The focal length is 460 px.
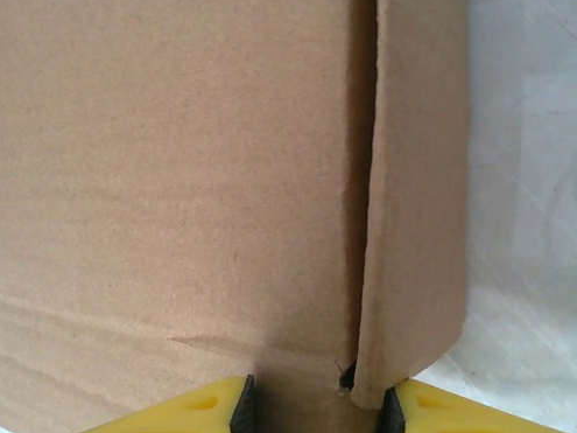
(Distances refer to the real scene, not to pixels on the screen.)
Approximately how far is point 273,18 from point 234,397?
73mm

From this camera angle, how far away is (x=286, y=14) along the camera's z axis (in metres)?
0.091

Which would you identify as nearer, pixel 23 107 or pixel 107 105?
pixel 107 105

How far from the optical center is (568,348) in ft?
0.337

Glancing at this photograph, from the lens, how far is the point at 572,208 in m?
0.101

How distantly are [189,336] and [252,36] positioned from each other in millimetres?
71

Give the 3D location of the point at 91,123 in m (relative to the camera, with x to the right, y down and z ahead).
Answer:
(-0.057, -0.027, 0.136)

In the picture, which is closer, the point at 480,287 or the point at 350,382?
the point at 350,382

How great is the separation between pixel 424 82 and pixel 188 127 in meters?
0.055

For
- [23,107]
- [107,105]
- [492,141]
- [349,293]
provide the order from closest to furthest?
[349,293]
[492,141]
[107,105]
[23,107]

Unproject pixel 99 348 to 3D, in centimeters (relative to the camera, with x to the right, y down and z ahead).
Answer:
(-5.7, 4.0, 14.0)

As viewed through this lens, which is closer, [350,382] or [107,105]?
[350,382]

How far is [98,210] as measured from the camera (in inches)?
5.36

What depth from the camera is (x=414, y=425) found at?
6.7cm

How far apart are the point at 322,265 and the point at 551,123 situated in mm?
63

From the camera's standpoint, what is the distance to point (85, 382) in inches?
5.76

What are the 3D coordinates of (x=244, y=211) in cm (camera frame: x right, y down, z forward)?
(-0.9, -0.1, 10.0)

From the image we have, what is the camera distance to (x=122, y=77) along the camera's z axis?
0.415 feet

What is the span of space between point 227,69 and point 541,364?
0.101 m

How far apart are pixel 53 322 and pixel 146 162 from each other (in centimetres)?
7.6

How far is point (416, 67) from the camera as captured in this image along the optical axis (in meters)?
0.089

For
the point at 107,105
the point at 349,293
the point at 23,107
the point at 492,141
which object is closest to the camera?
the point at 349,293

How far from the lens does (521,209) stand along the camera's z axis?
107 millimetres
